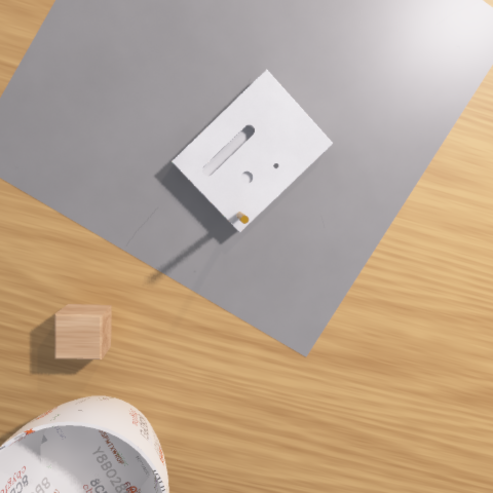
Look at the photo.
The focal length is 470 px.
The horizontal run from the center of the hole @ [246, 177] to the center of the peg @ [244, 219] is 29 mm.
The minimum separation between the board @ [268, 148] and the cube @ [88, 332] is 114 mm.
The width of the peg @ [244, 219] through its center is 5 mm.
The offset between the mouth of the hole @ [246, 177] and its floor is 3 mm.
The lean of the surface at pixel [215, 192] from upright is 90 degrees.
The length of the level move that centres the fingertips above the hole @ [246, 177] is 51 mm.
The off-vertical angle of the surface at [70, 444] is 90 degrees.
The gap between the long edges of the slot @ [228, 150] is 9 mm.
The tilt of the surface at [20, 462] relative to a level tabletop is 74 degrees.
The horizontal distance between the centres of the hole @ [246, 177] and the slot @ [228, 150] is 24 mm.
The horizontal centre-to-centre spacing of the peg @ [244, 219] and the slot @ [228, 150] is 49 mm.
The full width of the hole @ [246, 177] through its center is 9 mm.
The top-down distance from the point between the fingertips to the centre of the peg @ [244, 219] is 24 mm.
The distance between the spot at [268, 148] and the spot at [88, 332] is 189 mm.
